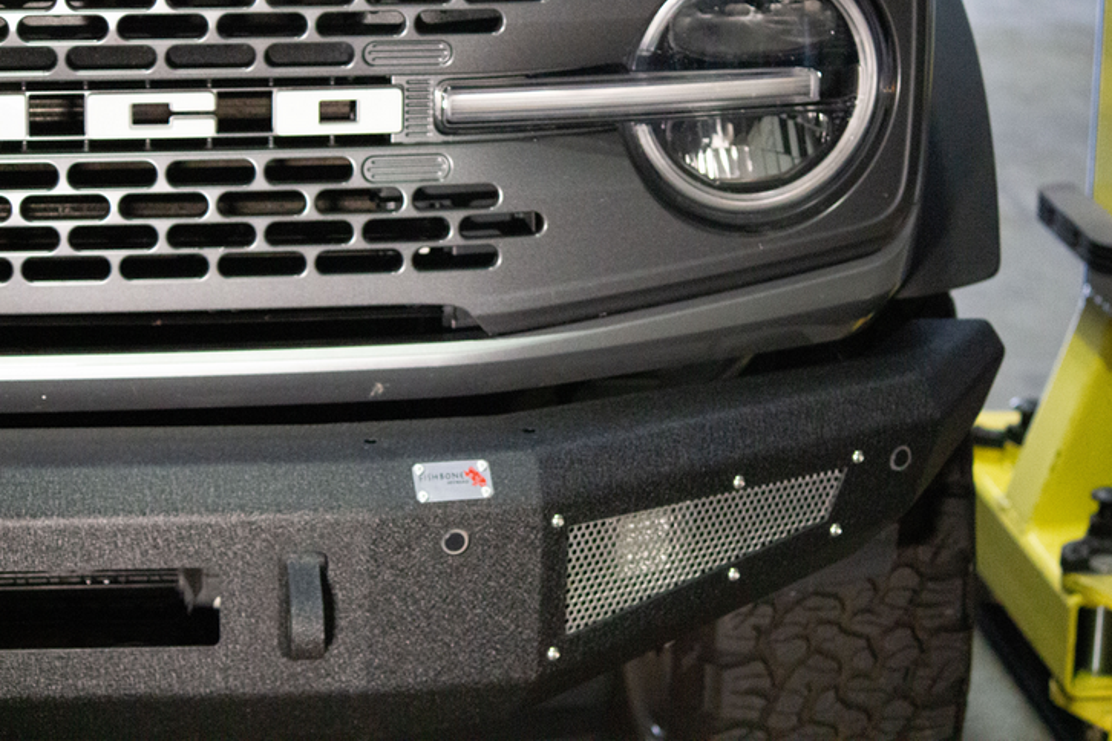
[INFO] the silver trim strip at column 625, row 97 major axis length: 0.3 meters
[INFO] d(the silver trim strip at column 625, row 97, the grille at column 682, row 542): 0.3 meters
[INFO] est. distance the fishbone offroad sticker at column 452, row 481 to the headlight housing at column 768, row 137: 0.3 meters
